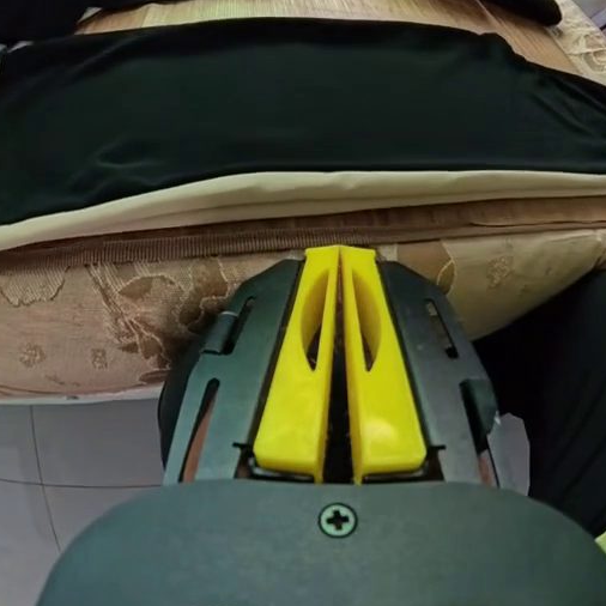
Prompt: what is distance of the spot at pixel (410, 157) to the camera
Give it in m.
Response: 0.389 m.

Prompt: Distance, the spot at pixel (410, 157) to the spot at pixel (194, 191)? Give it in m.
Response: 0.267 m.

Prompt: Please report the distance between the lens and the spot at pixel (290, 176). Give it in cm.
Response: 34.1 cm.

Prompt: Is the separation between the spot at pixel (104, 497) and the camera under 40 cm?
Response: No.

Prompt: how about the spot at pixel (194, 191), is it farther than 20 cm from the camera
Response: Yes.

